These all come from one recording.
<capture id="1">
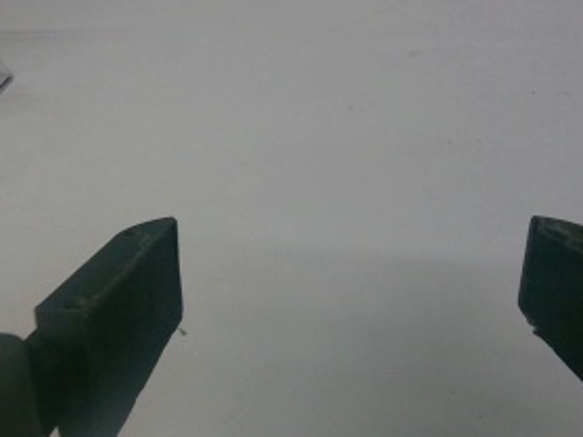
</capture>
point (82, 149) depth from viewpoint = 246 millimeters
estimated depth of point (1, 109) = 283 millimeters
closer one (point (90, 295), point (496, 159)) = point (90, 295)
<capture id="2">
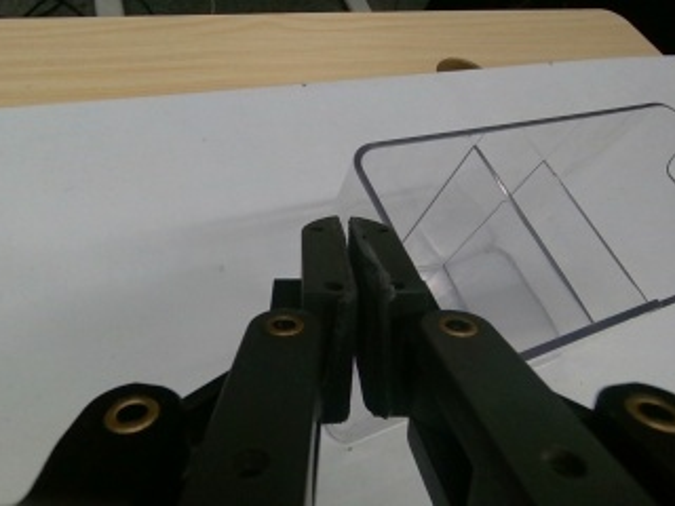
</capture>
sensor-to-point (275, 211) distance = 223 millimeters
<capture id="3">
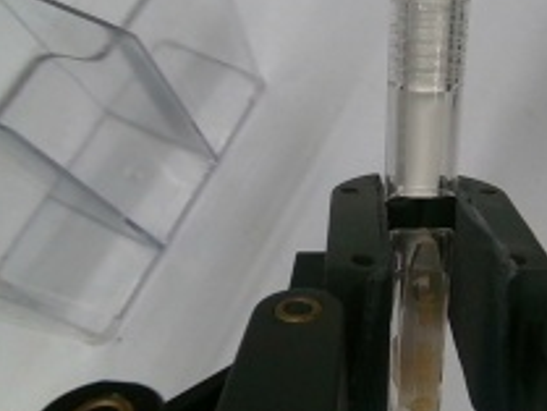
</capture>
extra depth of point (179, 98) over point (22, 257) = 33 millimeters
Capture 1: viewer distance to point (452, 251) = 168 millimeters
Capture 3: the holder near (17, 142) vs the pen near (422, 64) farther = the holder
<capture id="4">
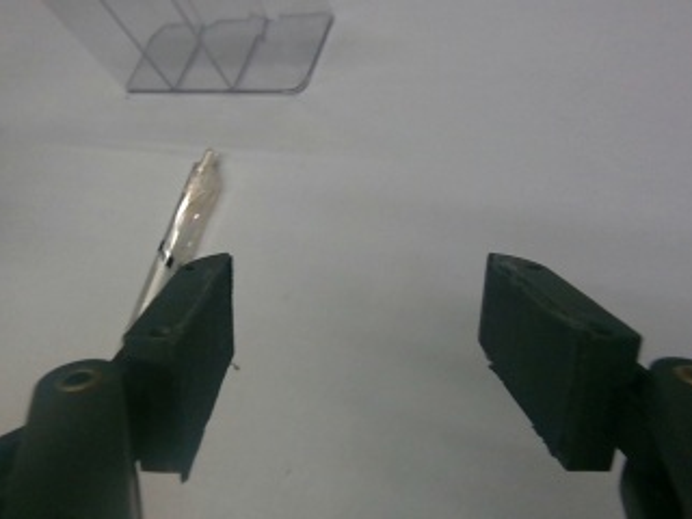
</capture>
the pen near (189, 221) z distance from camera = 222 millimeters
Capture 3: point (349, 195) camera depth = 104 millimeters
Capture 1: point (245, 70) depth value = 259 millimeters
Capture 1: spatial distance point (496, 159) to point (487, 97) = 39 millimeters
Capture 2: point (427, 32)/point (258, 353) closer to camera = point (258, 353)
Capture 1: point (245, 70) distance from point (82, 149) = 99 millimeters
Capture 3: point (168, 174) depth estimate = 212 millimeters
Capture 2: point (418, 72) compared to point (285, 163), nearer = point (285, 163)
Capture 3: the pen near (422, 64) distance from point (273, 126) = 149 millimeters
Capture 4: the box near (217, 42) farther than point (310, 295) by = 43 millimeters
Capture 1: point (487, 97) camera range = 211 millimeters
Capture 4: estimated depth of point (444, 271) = 177 millimeters
